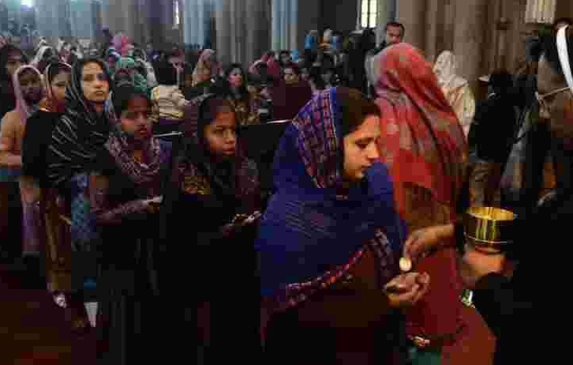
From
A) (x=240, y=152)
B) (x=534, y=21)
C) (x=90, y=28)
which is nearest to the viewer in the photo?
(x=240, y=152)

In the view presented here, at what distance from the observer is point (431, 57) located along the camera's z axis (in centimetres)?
709

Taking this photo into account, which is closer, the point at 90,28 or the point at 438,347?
the point at 438,347

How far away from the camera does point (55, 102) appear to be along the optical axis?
3.56m

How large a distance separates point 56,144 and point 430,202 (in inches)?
81.1

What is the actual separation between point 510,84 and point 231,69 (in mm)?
2971

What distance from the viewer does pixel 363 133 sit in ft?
4.89

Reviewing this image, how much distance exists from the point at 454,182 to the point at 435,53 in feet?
17.6

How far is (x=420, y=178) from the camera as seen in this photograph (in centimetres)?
210

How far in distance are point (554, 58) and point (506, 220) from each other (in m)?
0.35

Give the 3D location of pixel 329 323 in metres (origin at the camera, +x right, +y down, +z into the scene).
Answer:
(0.12, 0.38, 1.45)

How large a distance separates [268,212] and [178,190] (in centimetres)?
74

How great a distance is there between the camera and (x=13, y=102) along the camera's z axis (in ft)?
13.7

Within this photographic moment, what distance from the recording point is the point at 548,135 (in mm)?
3903

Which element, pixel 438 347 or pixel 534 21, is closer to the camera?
pixel 438 347

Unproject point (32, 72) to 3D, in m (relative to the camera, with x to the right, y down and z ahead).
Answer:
(-1.70, -0.74, 3.72)

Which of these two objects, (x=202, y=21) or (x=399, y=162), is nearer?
(x=399, y=162)

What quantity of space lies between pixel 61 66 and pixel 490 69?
507cm

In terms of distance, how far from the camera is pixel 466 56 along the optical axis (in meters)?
6.45

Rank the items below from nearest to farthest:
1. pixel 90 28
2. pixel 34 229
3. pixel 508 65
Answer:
pixel 34 229 → pixel 508 65 → pixel 90 28

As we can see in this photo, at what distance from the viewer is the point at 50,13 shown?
18525 millimetres

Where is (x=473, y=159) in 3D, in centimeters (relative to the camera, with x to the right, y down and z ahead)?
(174, -21, 486)

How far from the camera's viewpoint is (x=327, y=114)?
1.49 m
